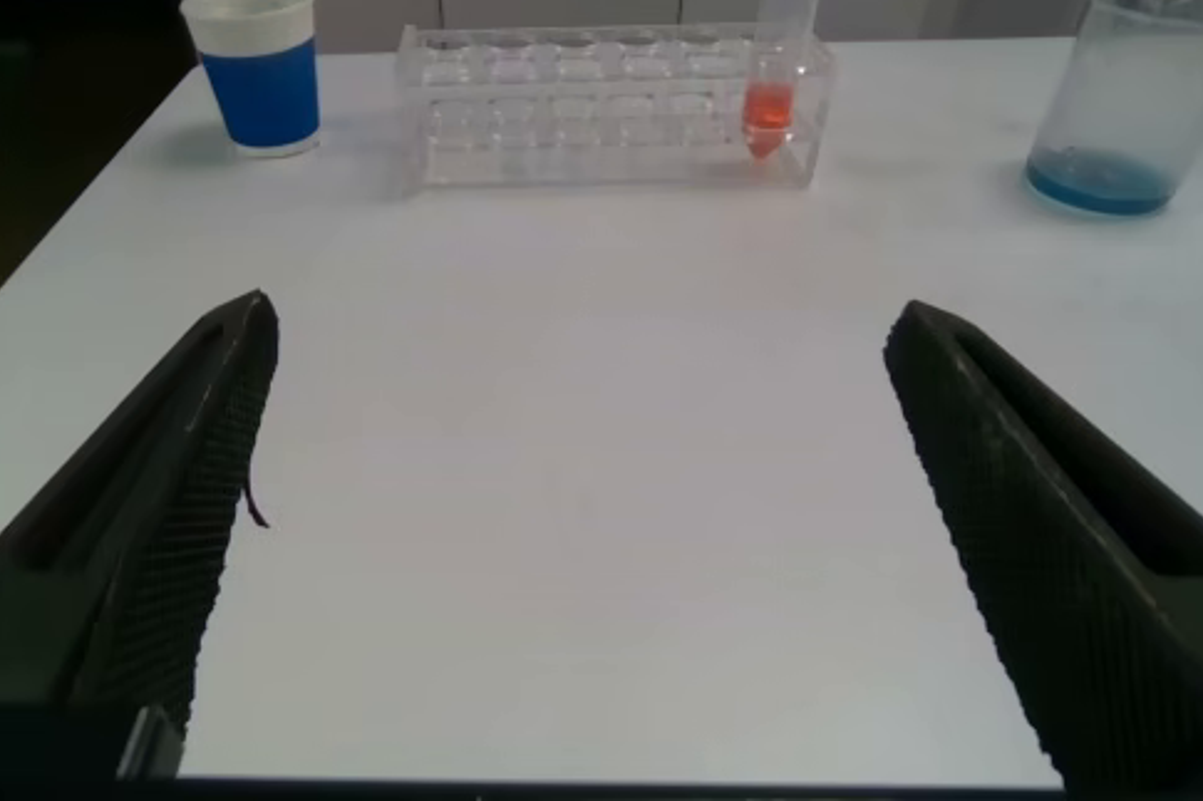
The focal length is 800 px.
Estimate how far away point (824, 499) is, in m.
0.290
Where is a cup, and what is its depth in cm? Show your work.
Position in the image: (249, 18)
Edges: (207, 71), (313, 66)
Span in pixels = √((313 - 207)² + (71 - 66)²) = 106 px
Real span ≈ 6.3 cm
Distance from the camera = focal length × real span / span in pixels = 800 × 6.3 / 106 = 47.5 cm
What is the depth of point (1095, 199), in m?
0.432
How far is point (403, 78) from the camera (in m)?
0.438
